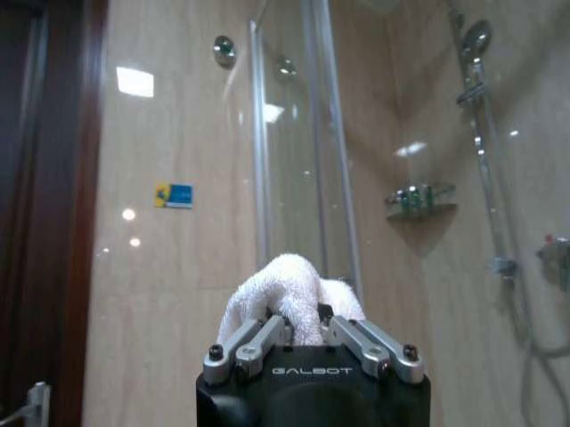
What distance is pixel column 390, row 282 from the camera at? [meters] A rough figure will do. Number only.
1.3
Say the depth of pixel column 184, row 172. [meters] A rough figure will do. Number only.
1.0
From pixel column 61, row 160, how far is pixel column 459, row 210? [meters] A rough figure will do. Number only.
1.5
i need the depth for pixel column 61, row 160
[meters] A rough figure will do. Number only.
0.9
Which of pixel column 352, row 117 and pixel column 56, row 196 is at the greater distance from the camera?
pixel column 352, row 117
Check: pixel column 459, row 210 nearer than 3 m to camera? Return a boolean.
True
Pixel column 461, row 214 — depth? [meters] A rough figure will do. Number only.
1.3
